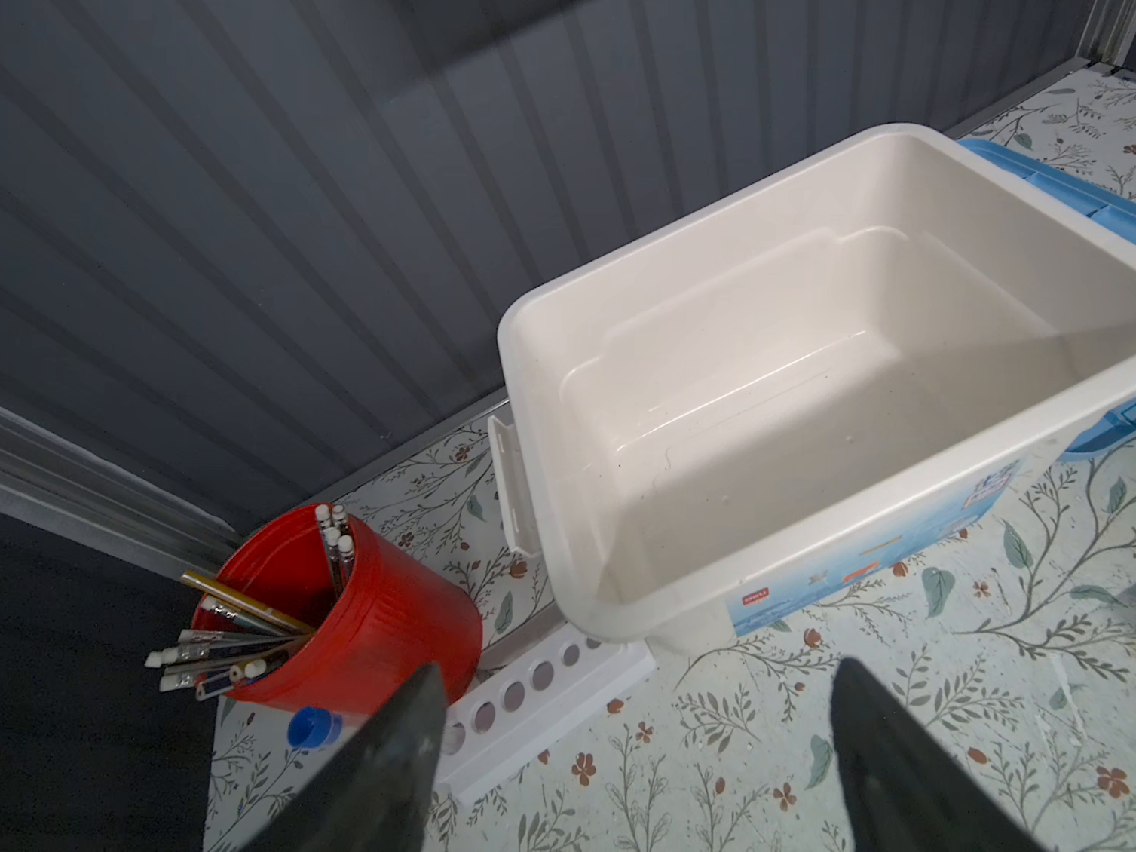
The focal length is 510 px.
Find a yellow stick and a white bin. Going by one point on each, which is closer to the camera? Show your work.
Yellow stick: at (230, 596), depth ≈ 31.1 cm
White bin: at (793, 385), depth ≈ 46.1 cm
Compare the depths: 31.1 < 46.1
Answer: yellow stick
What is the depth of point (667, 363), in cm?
43.0
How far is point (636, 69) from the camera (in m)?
0.45
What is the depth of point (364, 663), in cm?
30.3
